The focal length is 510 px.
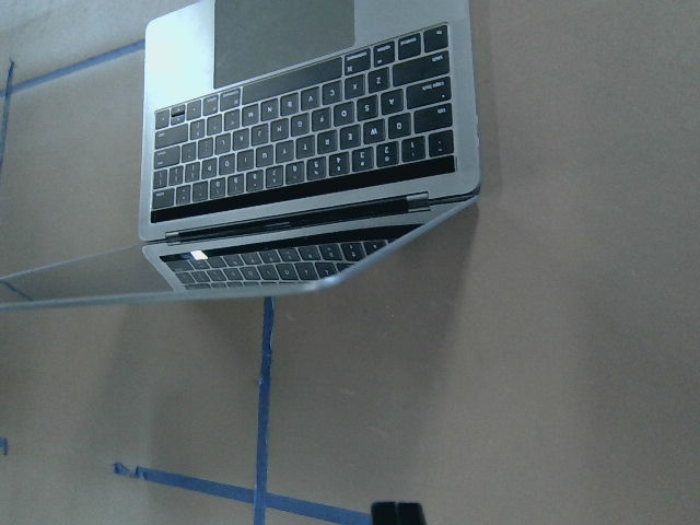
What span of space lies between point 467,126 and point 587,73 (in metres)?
0.075

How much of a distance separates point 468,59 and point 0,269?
1.787 ft

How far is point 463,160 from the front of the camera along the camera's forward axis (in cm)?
32.3

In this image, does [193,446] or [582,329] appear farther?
[193,446]

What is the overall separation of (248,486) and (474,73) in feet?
1.093

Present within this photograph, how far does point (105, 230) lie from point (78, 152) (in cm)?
10.2

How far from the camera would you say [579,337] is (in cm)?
28.7

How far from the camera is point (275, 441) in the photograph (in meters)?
0.372

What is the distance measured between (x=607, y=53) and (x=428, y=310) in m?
0.189

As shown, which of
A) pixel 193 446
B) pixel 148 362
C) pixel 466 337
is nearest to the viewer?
pixel 466 337

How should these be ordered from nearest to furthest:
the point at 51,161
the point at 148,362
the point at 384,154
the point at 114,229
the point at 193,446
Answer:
the point at 384,154
the point at 193,446
the point at 148,362
the point at 114,229
the point at 51,161

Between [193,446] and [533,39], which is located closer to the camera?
[533,39]

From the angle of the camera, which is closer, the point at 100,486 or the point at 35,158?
the point at 100,486

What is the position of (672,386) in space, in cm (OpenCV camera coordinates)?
(16.8, 6.6, 26.4)

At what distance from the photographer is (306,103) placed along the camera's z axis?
38.7 cm

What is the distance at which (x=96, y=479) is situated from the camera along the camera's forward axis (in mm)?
453

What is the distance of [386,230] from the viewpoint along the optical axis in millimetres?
343

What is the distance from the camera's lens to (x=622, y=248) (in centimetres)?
28.3

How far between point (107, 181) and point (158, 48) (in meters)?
0.136

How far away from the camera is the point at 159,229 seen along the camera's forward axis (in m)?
0.444

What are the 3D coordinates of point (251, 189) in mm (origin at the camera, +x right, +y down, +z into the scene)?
(-80, -56, 401)

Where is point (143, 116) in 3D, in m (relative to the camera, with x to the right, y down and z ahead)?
(-0.199, -0.139, 0.485)

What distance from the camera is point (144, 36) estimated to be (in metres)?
0.500
